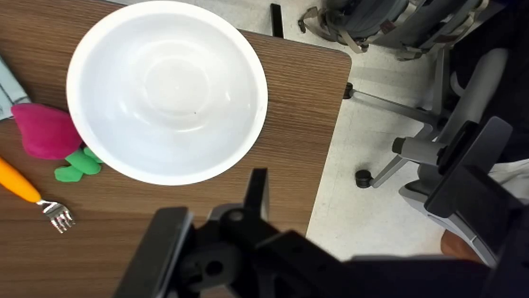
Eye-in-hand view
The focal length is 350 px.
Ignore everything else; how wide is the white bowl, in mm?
204 millimetres
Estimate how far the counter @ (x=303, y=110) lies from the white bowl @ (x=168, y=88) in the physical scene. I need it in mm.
182 millimetres
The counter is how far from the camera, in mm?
496 millimetres
